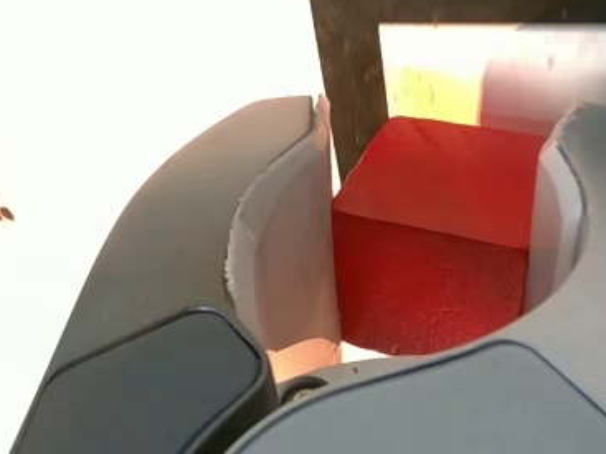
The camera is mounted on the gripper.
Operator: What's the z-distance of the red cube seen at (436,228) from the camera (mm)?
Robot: 115 mm.
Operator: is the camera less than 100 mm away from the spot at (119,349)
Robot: Yes.
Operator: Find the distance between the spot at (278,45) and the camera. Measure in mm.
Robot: 175 mm.
